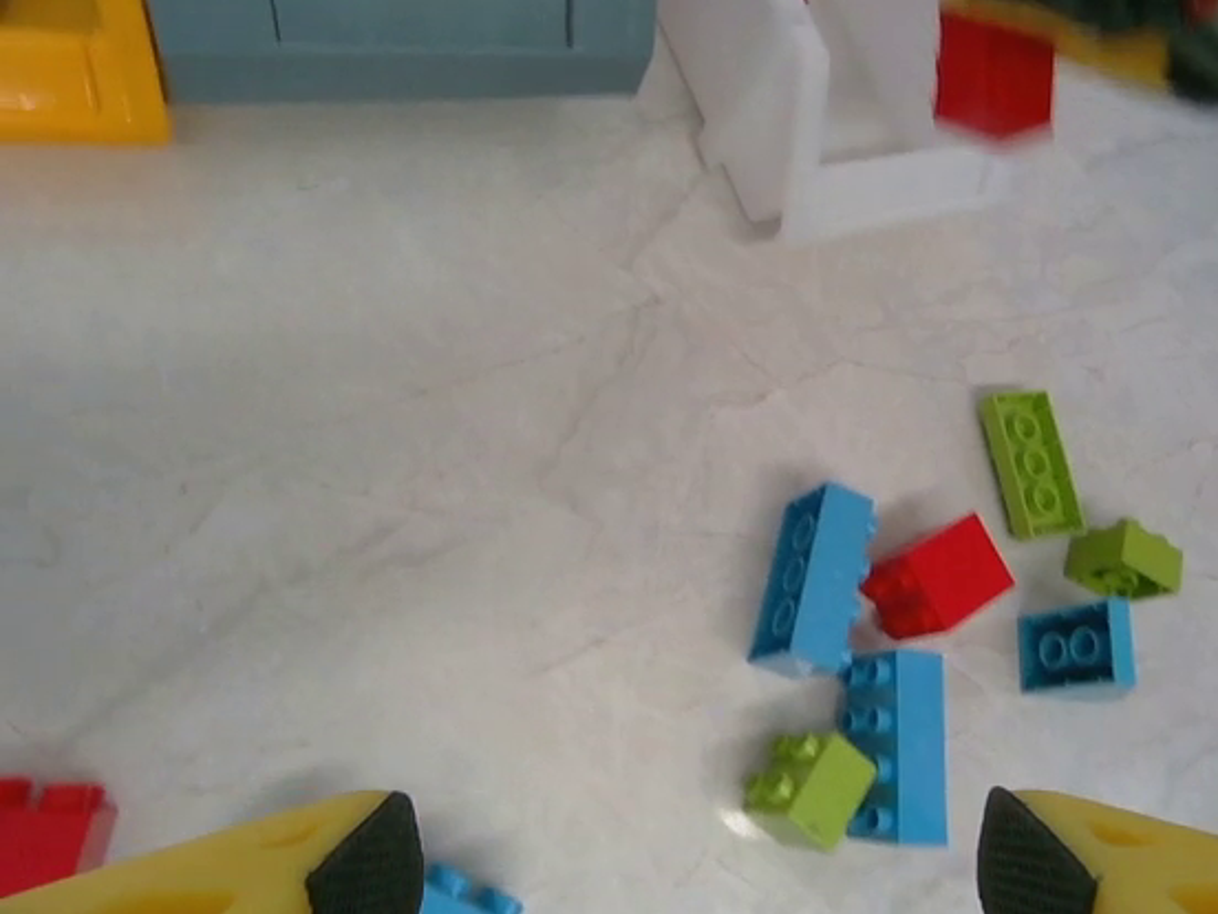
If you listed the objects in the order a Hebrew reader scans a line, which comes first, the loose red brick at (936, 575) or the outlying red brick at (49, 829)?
the loose red brick
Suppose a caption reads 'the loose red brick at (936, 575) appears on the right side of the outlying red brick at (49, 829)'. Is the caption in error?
no
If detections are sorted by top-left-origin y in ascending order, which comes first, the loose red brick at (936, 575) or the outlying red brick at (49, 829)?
the loose red brick
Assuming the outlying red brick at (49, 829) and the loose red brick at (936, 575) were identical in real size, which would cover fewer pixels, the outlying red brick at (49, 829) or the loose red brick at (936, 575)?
the loose red brick
